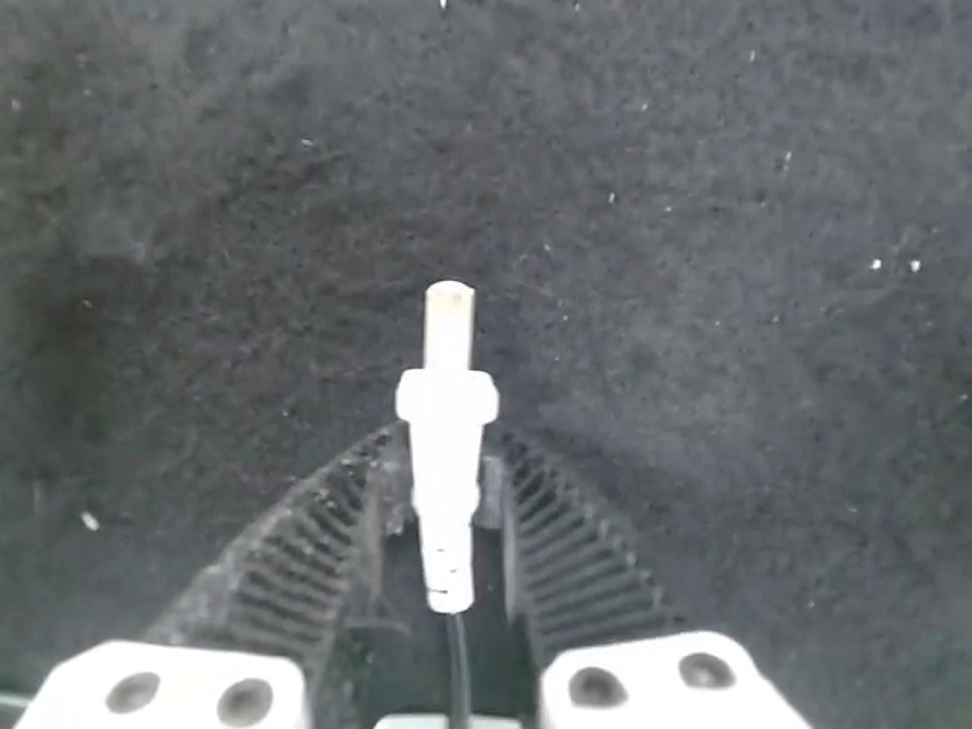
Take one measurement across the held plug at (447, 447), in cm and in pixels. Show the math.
Real size ~ 5.6 cm
Edge pixels: (447, 281), (447, 614)
Size in pixels = 614 - 281 = 333 px
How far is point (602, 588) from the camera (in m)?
0.084
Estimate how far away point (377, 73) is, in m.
0.111
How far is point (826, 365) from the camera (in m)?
0.122
